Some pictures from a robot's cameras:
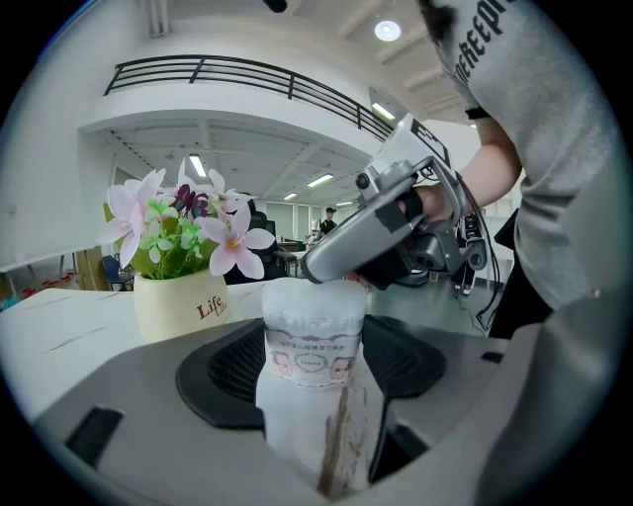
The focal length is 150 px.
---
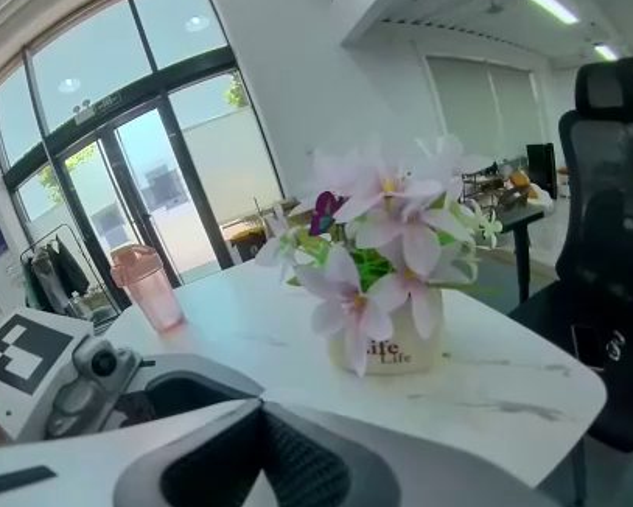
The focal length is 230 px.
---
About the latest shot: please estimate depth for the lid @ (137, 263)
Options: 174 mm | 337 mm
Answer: 337 mm
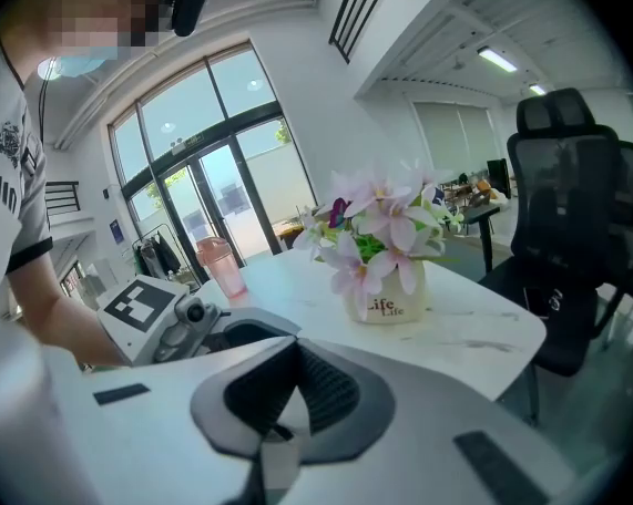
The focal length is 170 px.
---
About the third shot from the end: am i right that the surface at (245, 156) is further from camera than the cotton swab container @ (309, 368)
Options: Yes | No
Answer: Yes
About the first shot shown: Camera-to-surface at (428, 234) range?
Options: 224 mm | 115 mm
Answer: 115 mm
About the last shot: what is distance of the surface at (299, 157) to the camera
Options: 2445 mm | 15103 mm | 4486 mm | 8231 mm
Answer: 2445 mm
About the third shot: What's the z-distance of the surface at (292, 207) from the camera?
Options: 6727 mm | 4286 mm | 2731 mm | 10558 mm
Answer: 2731 mm
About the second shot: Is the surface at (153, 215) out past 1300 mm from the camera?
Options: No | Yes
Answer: Yes
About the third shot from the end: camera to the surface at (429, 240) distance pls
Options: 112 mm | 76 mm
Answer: 112 mm
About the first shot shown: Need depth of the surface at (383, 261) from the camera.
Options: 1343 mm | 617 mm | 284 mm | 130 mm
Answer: 130 mm
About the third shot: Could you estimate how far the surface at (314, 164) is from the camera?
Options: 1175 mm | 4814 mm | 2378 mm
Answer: 2378 mm
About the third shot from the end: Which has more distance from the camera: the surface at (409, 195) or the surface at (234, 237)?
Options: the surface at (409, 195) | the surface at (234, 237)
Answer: the surface at (234, 237)
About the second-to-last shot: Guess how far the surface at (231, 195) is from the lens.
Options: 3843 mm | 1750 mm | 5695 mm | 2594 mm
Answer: 2594 mm
